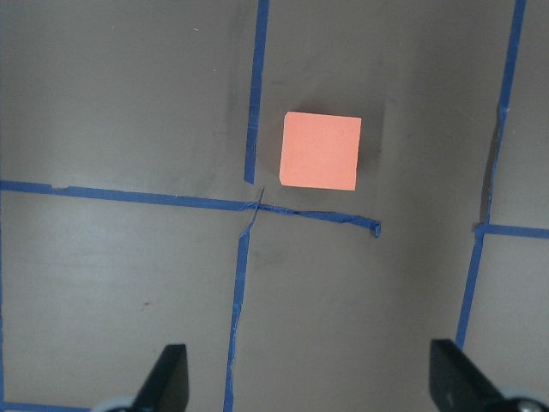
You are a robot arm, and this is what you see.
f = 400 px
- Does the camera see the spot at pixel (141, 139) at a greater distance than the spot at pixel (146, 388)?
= yes
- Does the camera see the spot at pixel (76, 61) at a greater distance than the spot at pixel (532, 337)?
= no
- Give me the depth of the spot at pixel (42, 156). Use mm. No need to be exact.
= 380
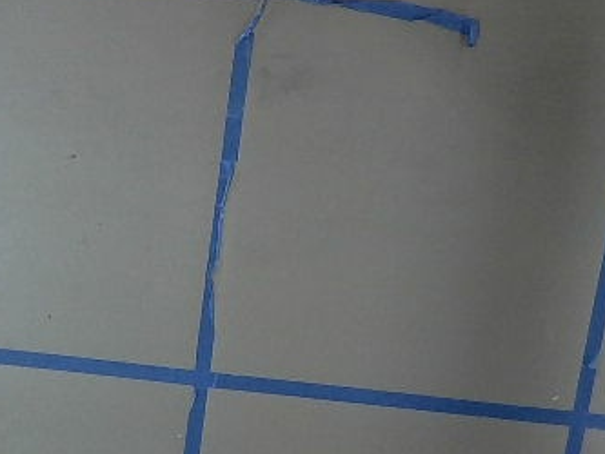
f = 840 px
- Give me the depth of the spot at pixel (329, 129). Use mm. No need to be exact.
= 503
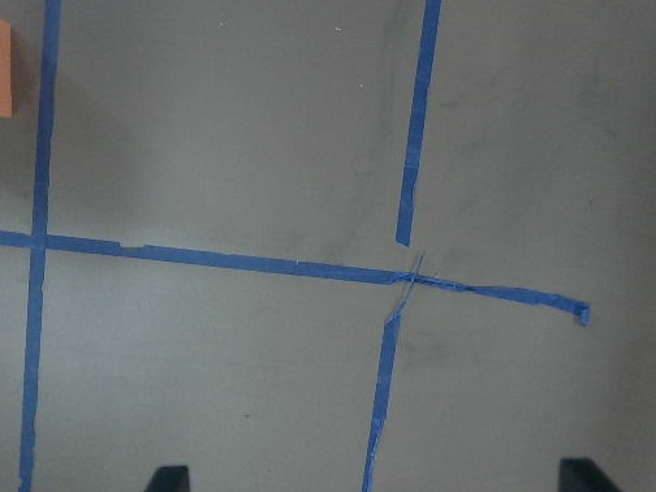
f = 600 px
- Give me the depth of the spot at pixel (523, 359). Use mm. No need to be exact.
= 423
